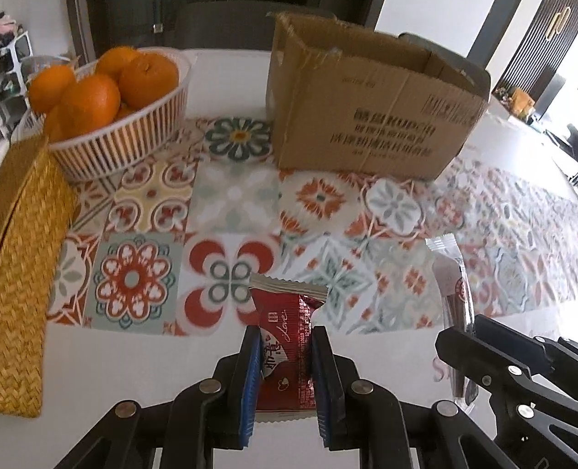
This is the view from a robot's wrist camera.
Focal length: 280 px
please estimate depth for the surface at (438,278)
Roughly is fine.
Roughly 13 centimetres from the viewpoint.
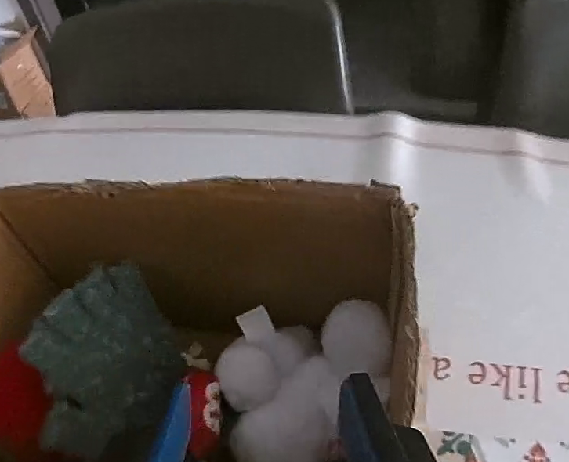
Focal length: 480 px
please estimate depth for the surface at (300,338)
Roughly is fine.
Roughly 26 centimetres from the viewpoint.
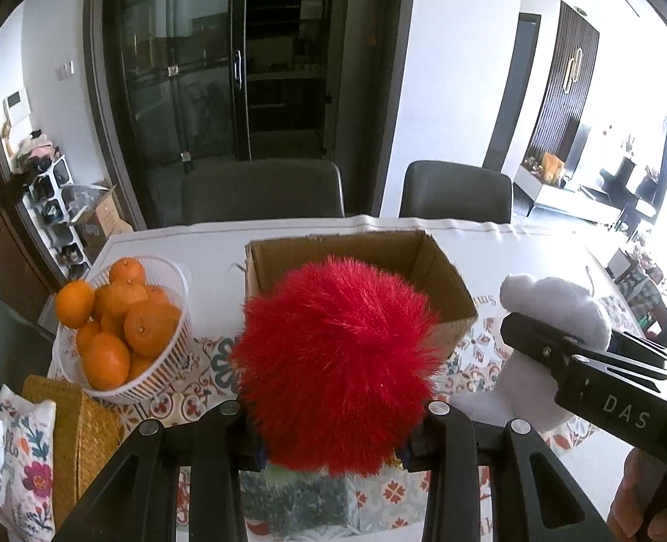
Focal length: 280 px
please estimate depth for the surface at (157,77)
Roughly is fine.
Roughly 94 centimetres from the viewpoint.
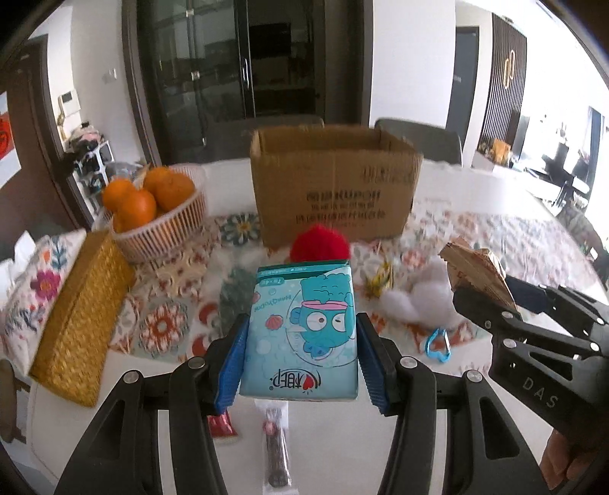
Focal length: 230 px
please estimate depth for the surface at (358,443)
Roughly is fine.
Roughly 17 centimetres from the viewpoint.
